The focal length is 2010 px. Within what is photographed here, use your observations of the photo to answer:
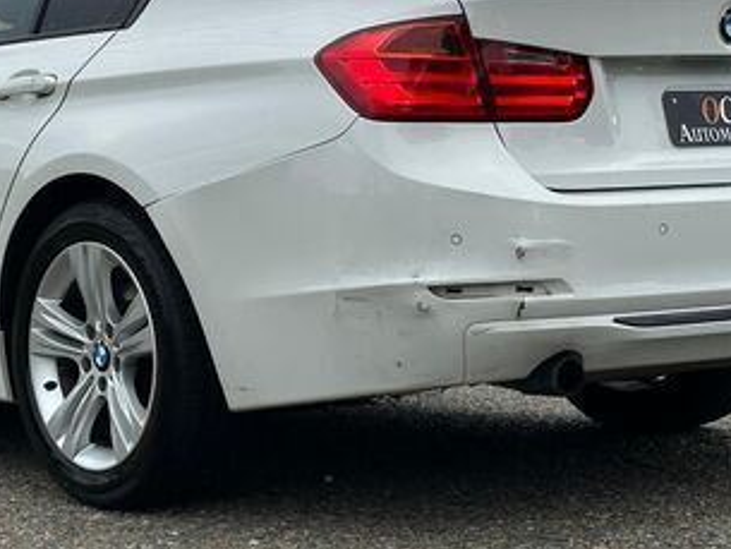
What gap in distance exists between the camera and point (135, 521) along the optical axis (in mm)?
4534

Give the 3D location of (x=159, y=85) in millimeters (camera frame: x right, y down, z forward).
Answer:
(-464, -427, 4512)

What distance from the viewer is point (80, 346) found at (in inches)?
185

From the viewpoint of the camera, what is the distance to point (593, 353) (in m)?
4.19

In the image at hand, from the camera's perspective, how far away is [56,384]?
189 inches

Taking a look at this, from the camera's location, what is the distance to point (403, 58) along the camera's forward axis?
13.5 feet

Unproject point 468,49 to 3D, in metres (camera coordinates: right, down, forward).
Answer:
(0.21, -0.46, 4.16)

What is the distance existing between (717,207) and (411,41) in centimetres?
78

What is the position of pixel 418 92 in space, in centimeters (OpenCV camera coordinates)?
(11, -37, 412)

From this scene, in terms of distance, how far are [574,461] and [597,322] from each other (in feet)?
4.06

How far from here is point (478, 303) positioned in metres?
4.05

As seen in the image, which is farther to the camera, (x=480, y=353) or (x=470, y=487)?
(x=470, y=487)

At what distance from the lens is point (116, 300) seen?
4.63 m

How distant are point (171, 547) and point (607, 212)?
1158 millimetres

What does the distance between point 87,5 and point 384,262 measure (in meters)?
1.28

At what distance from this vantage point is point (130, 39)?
4.67 metres

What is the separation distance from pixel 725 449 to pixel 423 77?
1855 millimetres

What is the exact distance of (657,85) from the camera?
14.5ft

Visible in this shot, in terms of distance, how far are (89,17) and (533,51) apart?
4.04 feet

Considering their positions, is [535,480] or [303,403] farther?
[535,480]
